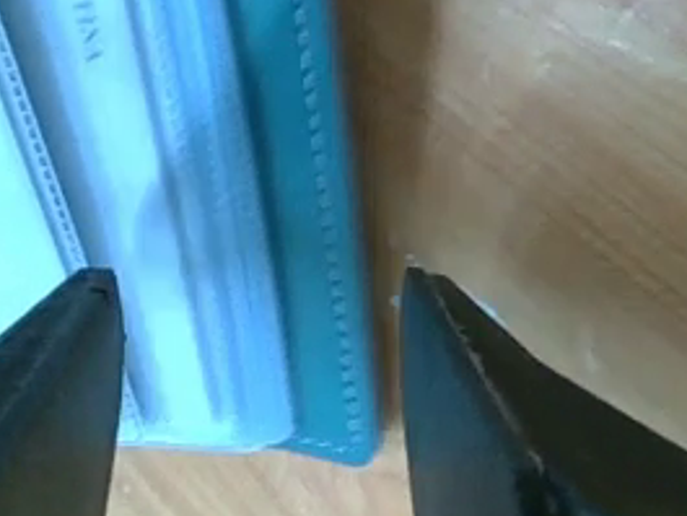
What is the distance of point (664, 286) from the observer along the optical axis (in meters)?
0.142

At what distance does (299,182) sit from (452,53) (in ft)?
0.088

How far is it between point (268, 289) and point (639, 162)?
0.176ft

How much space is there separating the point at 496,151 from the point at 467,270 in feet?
0.061

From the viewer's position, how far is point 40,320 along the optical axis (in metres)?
0.121

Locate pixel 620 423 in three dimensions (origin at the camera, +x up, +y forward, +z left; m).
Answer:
(-0.014, 0.096, -0.023)

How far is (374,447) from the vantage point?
174mm

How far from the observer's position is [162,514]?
0.732 ft

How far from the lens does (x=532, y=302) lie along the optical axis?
154mm

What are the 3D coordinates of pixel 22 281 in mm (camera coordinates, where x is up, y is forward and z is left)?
(-3, 157, 46)

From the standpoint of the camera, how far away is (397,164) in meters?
0.160

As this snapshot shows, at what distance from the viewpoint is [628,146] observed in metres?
0.138

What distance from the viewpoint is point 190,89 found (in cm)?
14.1

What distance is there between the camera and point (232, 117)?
14.6 cm

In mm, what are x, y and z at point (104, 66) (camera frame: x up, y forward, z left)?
(25, 139, 31)

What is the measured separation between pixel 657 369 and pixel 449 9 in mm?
53
